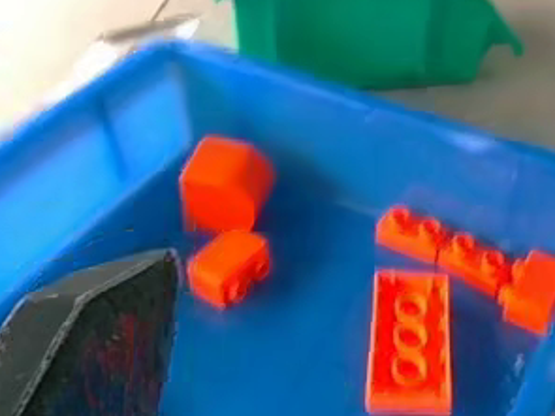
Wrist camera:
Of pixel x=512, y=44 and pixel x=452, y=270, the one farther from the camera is pixel x=512, y=44.
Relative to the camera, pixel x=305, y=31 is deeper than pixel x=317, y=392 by 122mm.
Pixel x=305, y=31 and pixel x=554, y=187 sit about 166mm from each other.
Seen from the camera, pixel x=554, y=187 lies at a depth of 271mm.
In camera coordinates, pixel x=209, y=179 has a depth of 310mm.
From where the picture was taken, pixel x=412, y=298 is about 277mm away.
